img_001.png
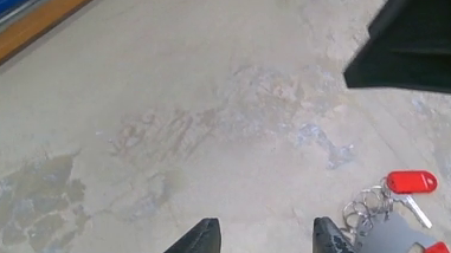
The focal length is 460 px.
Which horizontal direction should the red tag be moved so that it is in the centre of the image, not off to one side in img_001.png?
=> left
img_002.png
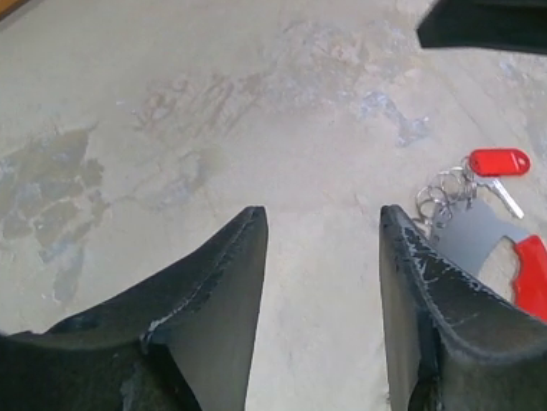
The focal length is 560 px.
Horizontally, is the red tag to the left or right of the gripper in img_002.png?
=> right
